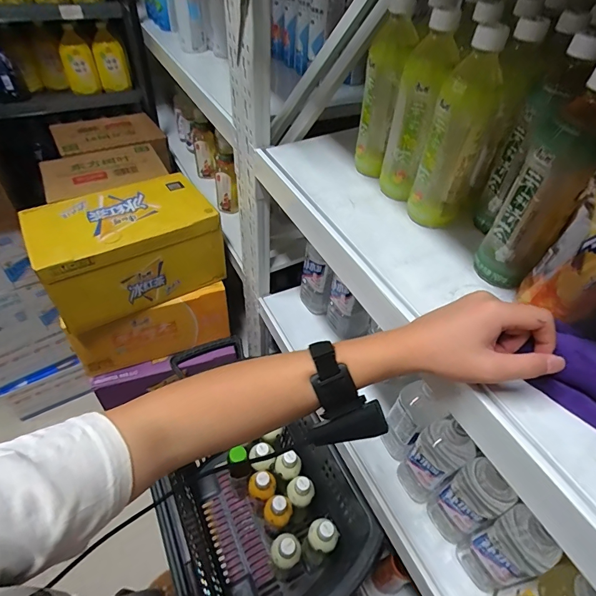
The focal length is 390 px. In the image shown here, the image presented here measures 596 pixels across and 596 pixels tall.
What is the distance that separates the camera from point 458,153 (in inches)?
17.11

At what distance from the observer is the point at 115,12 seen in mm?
1335

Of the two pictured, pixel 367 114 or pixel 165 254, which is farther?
pixel 165 254

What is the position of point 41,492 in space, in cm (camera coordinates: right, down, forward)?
(-16.1, 12.2, 24.3)

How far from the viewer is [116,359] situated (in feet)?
3.49

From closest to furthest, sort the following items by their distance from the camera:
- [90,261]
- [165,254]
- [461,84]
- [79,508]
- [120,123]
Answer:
[79,508]
[461,84]
[90,261]
[165,254]
[120,123]

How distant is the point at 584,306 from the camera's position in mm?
362

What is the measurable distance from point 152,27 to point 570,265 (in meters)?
1.44

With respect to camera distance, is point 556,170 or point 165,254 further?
point 165,254

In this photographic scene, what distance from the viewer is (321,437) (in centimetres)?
36.7

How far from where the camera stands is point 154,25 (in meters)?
1.25

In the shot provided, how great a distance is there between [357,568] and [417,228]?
0.58 metres

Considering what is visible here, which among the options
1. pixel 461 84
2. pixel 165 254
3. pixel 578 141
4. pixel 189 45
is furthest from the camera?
pixel 189 45

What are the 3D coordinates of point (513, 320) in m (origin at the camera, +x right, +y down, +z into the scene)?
(0.174, 0.018, 0.313)

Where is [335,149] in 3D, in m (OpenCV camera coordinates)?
(0.066, -0.258, 0.670)

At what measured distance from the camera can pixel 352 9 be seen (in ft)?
2.21

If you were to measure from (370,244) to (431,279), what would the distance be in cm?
8.2

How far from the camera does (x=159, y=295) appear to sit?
3.199ft

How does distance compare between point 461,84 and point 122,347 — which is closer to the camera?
point 461,84

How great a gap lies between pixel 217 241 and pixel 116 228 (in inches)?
9.16

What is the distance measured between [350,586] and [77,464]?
574 millimetres

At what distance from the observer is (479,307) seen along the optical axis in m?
0.33

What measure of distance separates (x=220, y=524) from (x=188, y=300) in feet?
1.94
